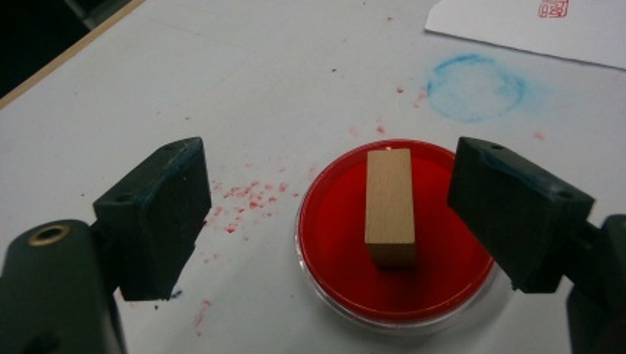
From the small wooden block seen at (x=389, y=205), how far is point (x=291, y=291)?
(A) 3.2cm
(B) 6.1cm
(B) 6.1cm
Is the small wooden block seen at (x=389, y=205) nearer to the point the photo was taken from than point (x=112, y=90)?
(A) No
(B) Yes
(B) Yes
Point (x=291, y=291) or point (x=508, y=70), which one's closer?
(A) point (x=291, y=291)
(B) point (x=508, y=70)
(A) point (x=291, y=291)
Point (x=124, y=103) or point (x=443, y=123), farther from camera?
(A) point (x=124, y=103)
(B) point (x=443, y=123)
(A) point (x=124, y=103)
